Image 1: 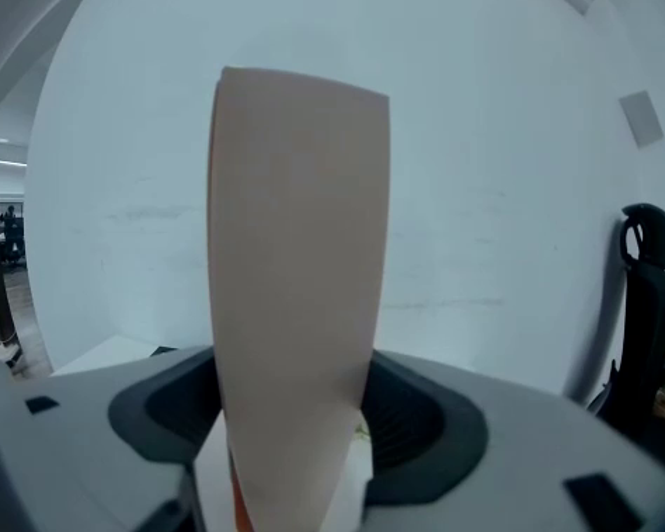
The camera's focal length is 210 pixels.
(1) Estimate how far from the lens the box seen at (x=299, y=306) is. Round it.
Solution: 8 centimetres
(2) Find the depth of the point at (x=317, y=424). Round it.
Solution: 10 centimetres
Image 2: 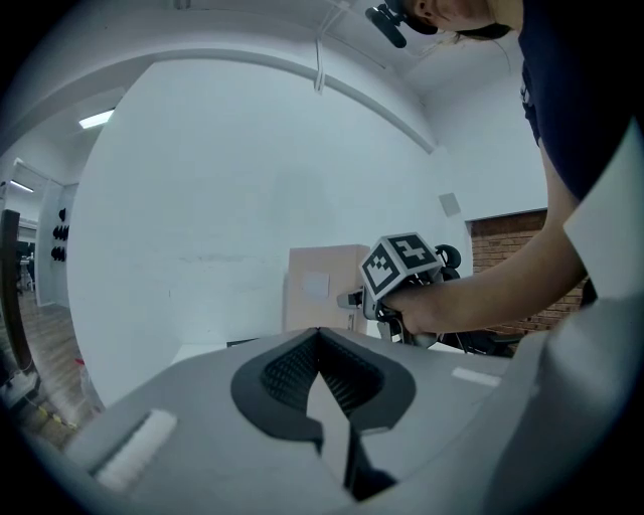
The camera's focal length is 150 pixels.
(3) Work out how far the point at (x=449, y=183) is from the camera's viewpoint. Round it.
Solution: 110 centimetres
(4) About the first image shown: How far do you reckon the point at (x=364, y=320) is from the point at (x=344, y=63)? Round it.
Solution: 41 centimetres
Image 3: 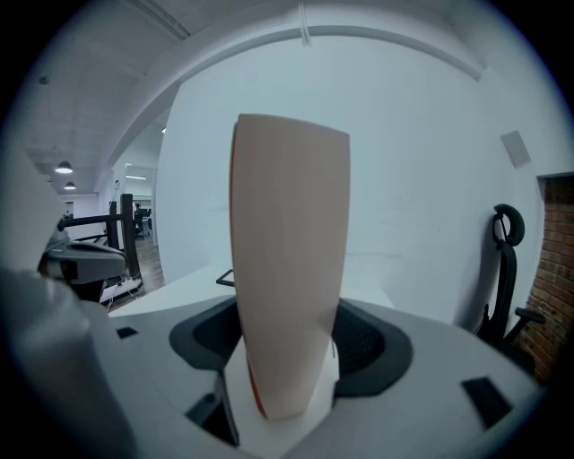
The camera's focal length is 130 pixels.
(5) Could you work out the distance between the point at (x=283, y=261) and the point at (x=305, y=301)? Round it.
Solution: 3 centimetres
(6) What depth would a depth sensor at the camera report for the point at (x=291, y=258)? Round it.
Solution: 7 centimetres
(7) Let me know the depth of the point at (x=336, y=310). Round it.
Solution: 8 centimetres
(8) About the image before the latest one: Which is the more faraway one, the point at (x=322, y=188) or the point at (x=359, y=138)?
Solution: the point at (x=359, y=138)
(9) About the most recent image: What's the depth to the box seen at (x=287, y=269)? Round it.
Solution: 7 centimetres
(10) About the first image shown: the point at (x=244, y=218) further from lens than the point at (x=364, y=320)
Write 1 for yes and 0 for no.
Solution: 0
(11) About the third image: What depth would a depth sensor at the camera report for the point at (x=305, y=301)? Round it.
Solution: 8 centimetres
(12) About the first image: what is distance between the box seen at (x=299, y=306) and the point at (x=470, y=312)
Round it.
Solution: 43 centimetres
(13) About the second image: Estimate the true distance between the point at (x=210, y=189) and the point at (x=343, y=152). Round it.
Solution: 61 centimetres
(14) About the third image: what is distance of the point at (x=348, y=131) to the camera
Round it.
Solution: 41 centimetres
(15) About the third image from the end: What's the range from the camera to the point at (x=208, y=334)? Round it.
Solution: 36 centimetres
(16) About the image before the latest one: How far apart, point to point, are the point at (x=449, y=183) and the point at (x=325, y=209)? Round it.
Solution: 139 centimetres
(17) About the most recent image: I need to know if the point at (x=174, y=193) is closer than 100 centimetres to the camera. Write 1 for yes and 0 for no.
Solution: 1
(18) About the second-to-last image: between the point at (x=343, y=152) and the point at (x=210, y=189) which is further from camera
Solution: the point at (x=343, y=152)
